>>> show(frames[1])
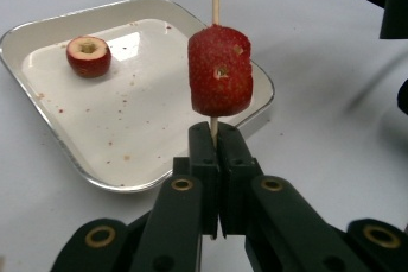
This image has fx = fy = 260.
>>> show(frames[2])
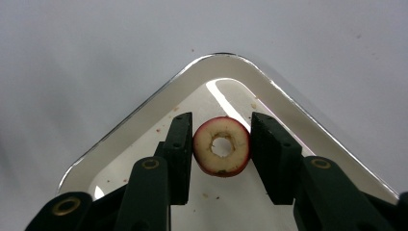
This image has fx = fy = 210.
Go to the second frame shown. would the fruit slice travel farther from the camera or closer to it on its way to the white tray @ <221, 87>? Farther.
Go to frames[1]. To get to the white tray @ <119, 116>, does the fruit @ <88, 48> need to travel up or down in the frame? Down.
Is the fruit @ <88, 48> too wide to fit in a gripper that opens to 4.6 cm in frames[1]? No.
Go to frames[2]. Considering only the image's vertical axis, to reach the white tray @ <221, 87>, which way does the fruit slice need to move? Up.
